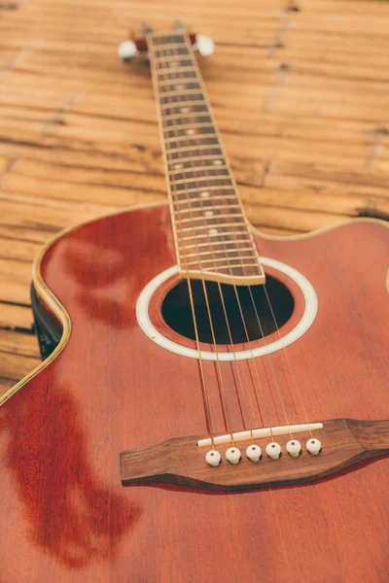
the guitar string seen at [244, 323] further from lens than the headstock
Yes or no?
No

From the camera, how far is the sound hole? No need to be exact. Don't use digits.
Twenty-nine inches

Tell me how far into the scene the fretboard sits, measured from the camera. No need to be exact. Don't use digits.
Thirty-one inches

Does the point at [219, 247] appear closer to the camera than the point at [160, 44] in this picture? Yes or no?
Yes

